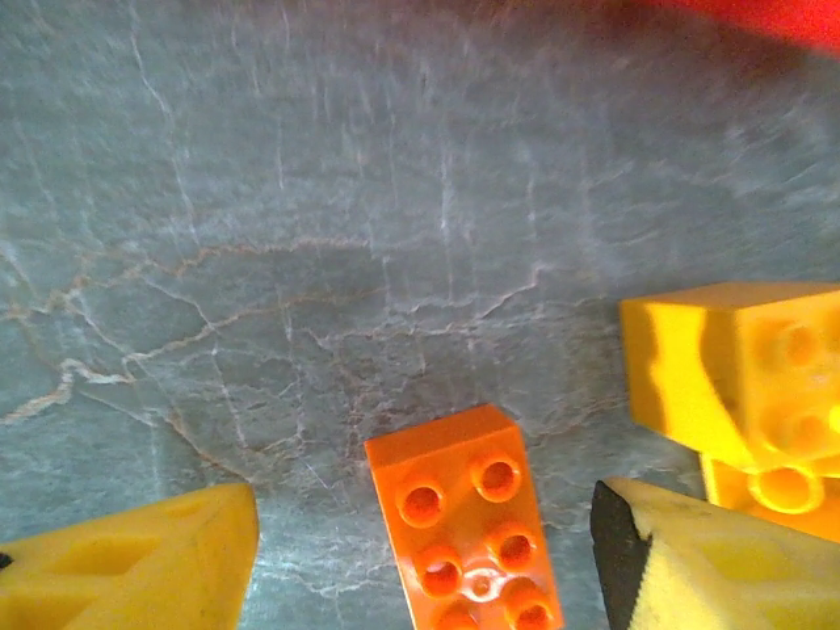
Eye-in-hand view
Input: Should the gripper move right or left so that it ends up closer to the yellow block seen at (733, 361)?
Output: right
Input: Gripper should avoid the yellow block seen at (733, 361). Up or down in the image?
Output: down
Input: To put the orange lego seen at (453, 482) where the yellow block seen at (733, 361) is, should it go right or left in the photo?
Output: right
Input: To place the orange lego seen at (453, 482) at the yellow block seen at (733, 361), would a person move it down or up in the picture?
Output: up
